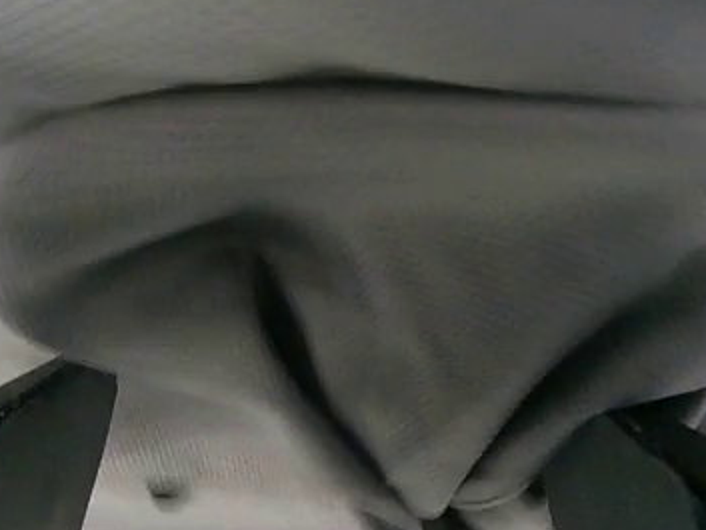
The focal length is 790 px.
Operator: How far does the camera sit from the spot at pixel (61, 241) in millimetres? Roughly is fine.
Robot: 105
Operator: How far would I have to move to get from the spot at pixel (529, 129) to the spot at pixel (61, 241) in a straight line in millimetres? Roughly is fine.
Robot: 63
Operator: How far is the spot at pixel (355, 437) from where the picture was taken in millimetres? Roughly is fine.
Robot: 125
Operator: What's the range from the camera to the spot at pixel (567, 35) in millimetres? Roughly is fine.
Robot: 87
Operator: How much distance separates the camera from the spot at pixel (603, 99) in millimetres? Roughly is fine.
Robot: 93
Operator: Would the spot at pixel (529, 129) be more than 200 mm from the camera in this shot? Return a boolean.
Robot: False
